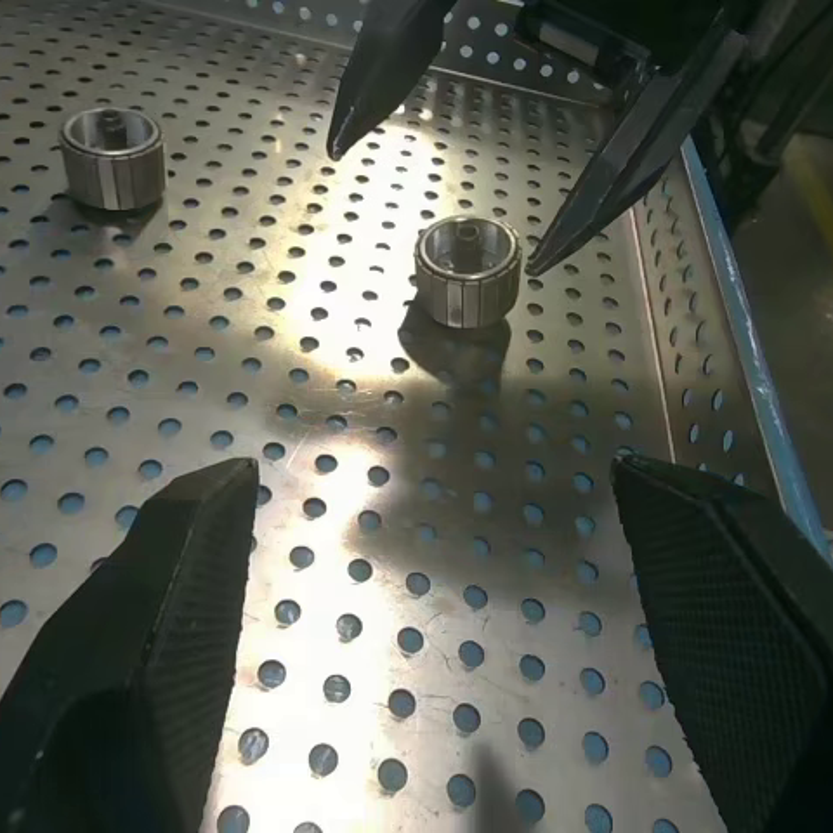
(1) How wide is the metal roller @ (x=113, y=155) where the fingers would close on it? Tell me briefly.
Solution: Maybe 3.4 cm.
